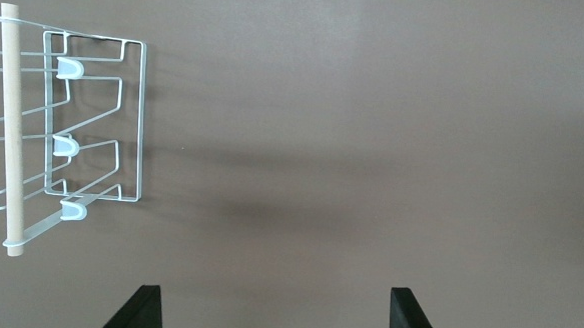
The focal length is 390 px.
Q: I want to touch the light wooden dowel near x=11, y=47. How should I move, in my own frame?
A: In gripper coordinates, the offset from the fingertips to the light wooden dowel near x=11, y=47 is 262 mm left, 138 mm up and 208 mm forward.
